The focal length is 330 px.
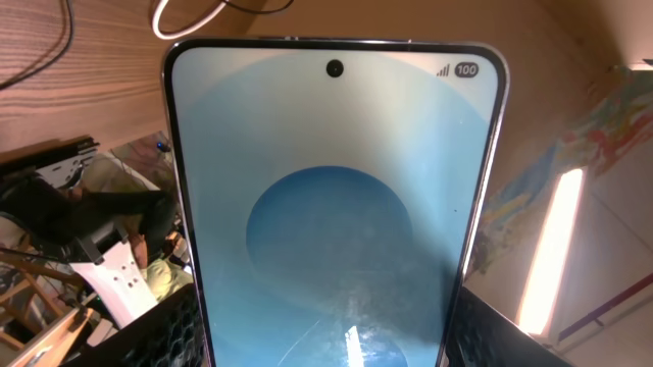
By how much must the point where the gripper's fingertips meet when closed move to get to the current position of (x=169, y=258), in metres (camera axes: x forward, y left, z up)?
(1.855, 0.931, -0.404)

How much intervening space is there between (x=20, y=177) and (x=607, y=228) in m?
2.690

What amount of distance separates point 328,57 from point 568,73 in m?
0.937

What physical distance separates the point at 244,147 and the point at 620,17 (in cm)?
89.2

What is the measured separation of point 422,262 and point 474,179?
0.024m

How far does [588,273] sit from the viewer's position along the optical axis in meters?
2.028

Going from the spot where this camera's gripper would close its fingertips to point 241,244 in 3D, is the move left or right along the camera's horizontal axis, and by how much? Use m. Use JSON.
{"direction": "left", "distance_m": 0.021}

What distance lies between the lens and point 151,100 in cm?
66.4

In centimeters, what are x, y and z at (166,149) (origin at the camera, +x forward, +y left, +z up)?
(241.7, 117.6, 25.9)

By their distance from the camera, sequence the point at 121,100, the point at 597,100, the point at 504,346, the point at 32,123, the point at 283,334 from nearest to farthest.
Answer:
1. the point at 504,346
2. the point at 283,334
3. the point at 32,123
4. the point at 121,100
5. the point at 597,100

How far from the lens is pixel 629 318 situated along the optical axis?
6.174ft

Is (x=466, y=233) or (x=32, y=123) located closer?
(x=466, y=233)

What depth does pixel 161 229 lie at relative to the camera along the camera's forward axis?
71.91 inches

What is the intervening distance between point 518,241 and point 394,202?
2.536 meters

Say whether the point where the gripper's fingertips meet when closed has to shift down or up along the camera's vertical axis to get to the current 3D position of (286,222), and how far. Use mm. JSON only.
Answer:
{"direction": "up", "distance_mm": 24}

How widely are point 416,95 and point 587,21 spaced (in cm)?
89.8

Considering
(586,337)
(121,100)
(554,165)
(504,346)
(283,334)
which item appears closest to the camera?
(504,346)

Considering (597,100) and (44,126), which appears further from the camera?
(597,100)

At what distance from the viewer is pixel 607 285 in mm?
1953

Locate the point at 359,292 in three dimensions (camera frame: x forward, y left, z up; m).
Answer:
(0.088, -0.009, -0.029)

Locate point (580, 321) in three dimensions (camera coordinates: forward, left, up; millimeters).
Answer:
(1993, -1541, -836)

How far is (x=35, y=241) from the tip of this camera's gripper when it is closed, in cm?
50.7

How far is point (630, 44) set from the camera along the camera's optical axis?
27.24 inches

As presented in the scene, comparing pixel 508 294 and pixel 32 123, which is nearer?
pixel 32 123

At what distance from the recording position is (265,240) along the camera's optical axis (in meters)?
0.082

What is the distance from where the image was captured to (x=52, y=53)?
0.378 m

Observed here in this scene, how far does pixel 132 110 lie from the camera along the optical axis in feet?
2.045
